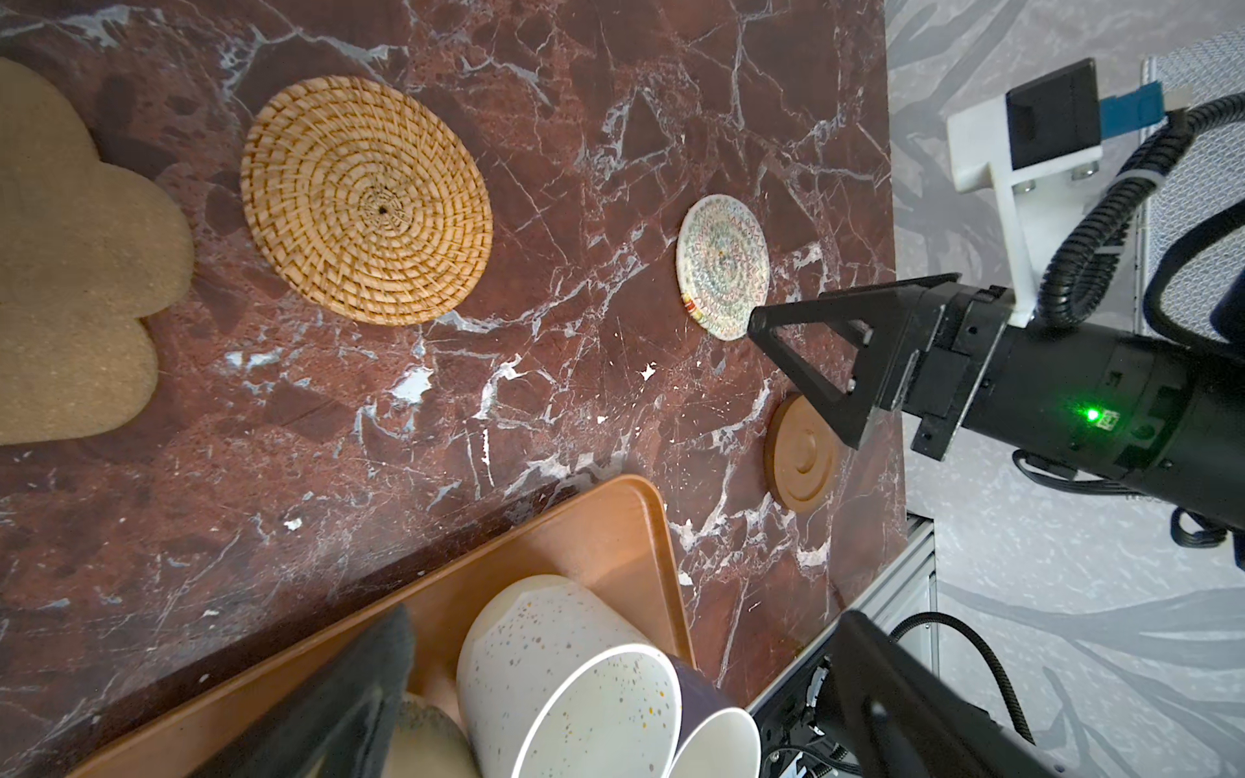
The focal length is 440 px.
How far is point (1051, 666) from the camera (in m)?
0.562
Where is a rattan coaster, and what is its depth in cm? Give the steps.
Pixel: (365, 196)
Endpoints: (316, 302), (416, 101)
Apparent size = sqrt((416 - 316)**2 + (302 - 101)**2) = 225 px
Physical size ~ 10.5 cm
Depth = focal length * physical size / apparent size = 440 * 10.5 / 225 = 20.5 cm
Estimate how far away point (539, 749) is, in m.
0.238
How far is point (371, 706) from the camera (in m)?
0.081
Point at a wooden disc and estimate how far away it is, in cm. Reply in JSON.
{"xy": [801, 441], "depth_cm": 42.1}
